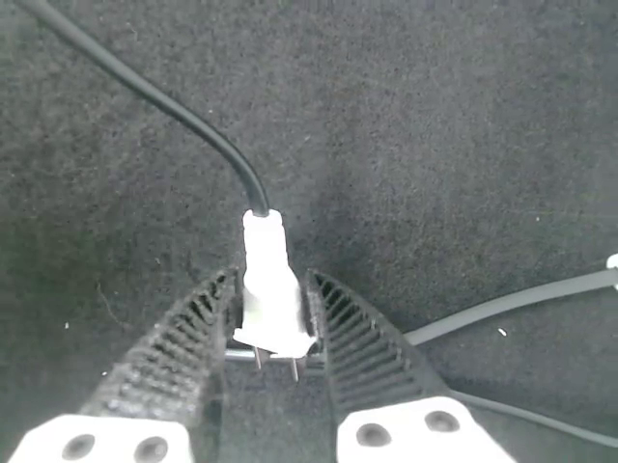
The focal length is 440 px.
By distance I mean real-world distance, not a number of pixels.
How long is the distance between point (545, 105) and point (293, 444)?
0.134m

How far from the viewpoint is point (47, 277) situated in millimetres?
149

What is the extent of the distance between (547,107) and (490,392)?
0.297ft

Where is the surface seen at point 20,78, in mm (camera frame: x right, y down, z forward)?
(-96, -49, 148)

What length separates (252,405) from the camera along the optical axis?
0.475 feet

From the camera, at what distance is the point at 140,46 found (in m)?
0.145

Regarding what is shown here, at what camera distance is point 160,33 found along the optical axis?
0.473 feet

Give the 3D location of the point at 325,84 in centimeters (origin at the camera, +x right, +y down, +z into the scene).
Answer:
(0.7, -4.5, 14.1)

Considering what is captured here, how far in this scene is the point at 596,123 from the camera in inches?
5.30

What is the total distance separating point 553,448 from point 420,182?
0.307ft

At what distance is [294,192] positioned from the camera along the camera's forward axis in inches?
5.60

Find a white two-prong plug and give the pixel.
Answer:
(267, 299)

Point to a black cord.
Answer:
(145, 86)

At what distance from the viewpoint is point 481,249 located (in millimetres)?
138

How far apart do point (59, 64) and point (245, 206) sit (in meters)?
0.079

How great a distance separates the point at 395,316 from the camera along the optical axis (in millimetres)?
141
